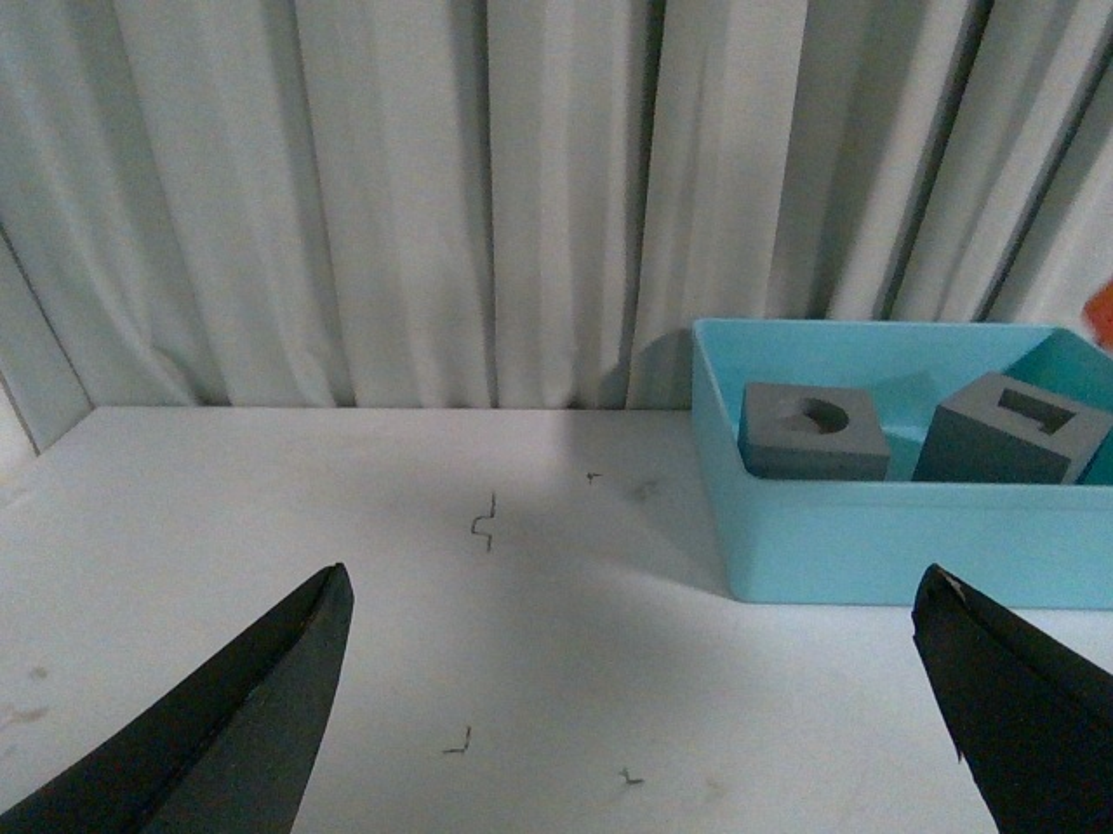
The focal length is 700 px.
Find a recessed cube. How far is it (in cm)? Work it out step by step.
Position in the image: (806, 433)
Edge pixels: (743, 429), (884, 437)
Apparent span = sqrt((884 - 743)^2 + (437 - 429)^2) = 141 px
Actual span ≈ 9.3 cm
Depth = focal length * actual span / apparent span = 700 * 9.3 / 141 = 46.2 cm
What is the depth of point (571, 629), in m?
0.43
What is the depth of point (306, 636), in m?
0.08
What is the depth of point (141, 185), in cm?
54.7
